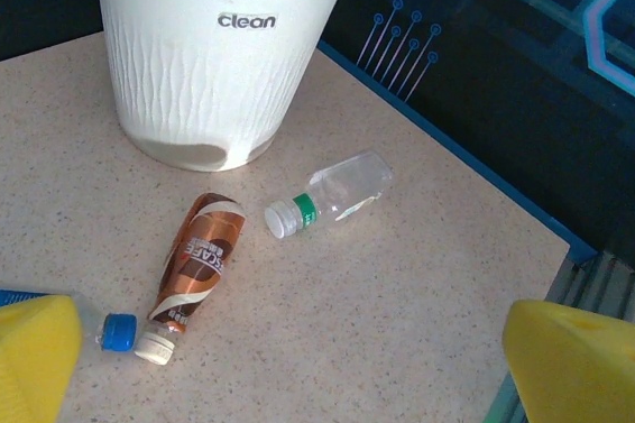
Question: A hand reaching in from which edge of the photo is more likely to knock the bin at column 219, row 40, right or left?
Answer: Left.

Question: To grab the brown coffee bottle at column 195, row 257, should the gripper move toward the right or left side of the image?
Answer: Left.

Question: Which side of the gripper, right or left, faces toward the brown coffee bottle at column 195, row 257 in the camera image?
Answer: Left.

